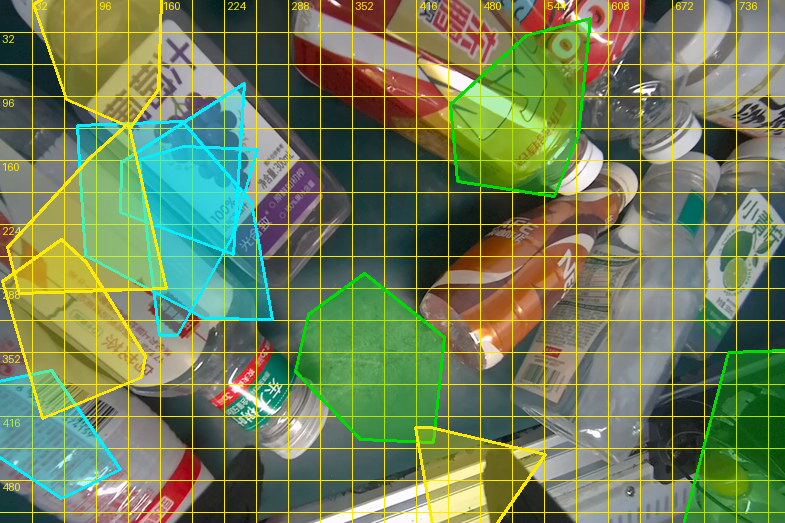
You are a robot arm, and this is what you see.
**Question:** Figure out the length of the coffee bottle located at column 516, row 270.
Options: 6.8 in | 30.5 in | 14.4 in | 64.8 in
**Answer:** 6.8 in

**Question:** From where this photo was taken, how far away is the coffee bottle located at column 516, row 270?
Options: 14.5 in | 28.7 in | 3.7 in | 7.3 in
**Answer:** 7.3 in

